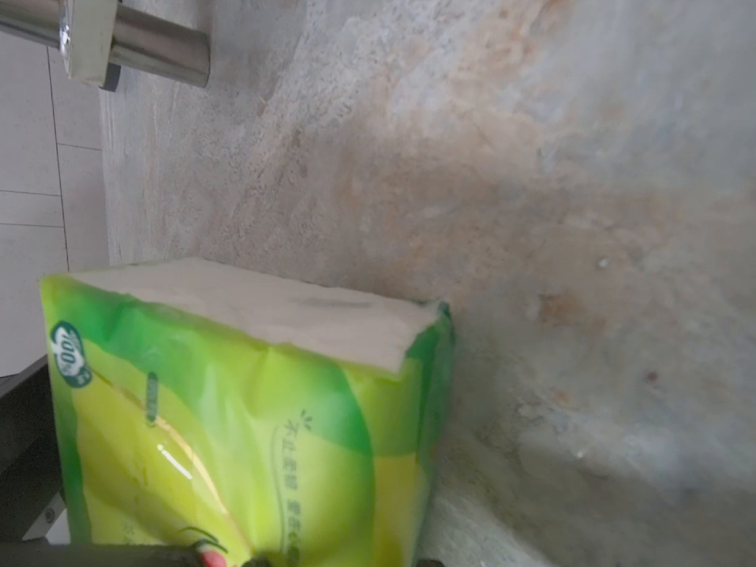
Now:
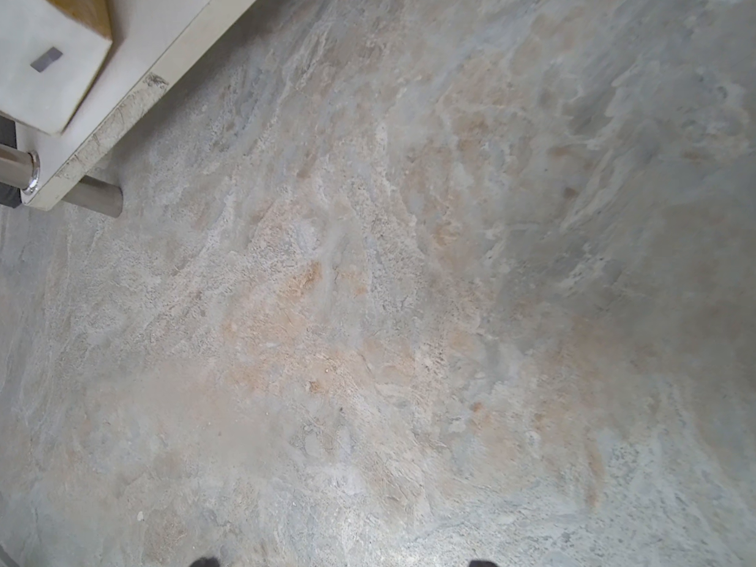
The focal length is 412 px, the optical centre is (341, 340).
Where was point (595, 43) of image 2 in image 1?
out of view
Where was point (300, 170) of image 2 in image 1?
out of view
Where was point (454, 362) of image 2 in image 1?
out of view
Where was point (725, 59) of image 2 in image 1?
out of view
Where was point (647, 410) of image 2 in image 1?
out of view
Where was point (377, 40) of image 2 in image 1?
out of view
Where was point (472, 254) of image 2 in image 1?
out of view
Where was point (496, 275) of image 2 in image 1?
out of view
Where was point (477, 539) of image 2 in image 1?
out of view
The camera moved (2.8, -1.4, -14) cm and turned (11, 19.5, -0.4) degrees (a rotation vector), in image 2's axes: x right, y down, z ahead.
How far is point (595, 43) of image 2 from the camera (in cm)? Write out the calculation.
Same point in image 1: out of view, so can't triangulate
Estimated depth ≈ 16.9 cm
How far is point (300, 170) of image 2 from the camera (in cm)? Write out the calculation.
Same point in image 1: out of view, so can't triangulate
Estimated depth ≈ 25.6 cm
